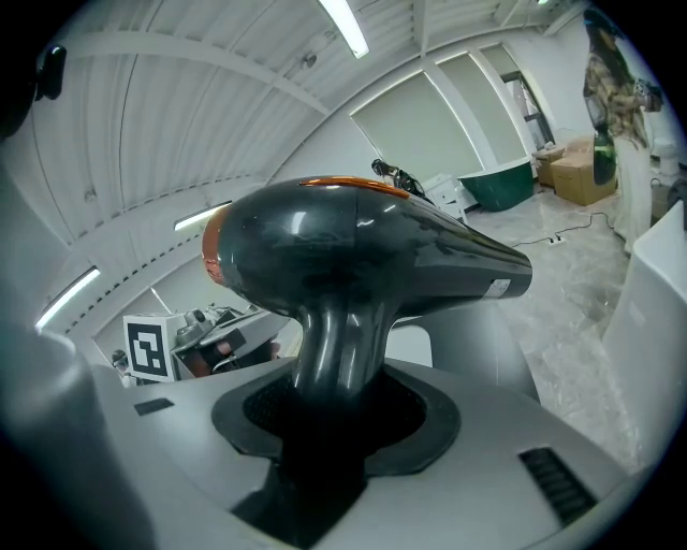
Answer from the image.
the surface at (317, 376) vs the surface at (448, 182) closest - The surface at (317, 376)
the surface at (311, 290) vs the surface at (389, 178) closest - The surface at (311, 290)
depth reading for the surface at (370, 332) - 68 millimeters
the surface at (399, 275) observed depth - 70 millimeters
